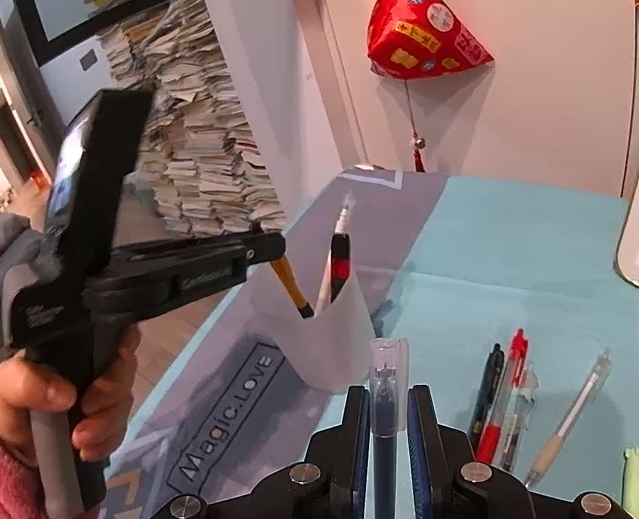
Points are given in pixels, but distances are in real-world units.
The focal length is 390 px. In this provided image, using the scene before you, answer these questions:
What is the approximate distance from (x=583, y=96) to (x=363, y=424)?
0.621 meters

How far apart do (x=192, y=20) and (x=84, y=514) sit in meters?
1.048

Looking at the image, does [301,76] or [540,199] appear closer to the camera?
[540,199]

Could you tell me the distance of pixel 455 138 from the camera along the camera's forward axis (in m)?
0.674

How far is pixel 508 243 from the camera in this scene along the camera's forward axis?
36.7 centimetres

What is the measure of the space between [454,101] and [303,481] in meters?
0.681

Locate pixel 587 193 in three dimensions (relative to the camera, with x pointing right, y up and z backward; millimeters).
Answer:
(316, 88, -386)

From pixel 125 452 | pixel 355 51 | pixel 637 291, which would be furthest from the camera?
pixel 355 51

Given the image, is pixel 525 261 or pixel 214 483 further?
pixel 525 261

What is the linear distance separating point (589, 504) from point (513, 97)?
25.49 inches

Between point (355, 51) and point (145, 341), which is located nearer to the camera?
point (355, 51)

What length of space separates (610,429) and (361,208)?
37.5 cm

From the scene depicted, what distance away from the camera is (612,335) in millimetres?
250

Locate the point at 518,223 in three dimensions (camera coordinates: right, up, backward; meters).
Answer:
(0.212, 0.043, -0.384)

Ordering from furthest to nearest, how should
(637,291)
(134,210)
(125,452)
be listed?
(134,210)
(125,452)
(637,291)

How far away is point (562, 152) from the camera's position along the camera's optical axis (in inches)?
21.93

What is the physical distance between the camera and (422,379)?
0.945ft

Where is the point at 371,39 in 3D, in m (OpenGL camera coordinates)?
(0.059, 0.304, -0.477)

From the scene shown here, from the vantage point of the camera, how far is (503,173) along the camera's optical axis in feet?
2.162

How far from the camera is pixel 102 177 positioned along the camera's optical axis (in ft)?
0.471

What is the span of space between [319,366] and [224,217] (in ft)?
3.973

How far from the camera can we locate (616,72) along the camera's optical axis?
411mm

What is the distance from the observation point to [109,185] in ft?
0.481
